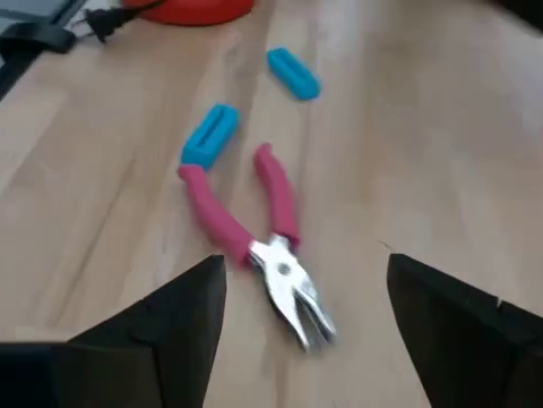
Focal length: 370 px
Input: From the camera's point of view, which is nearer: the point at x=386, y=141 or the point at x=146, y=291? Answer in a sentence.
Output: The point at x=146, y=291 is nearer.
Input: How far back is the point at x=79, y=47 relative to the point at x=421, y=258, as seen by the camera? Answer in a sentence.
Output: The point at x=79, y=47 is 8.4 centimeters farther back.
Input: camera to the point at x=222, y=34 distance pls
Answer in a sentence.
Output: Its depth is about 34.8 centimeters.
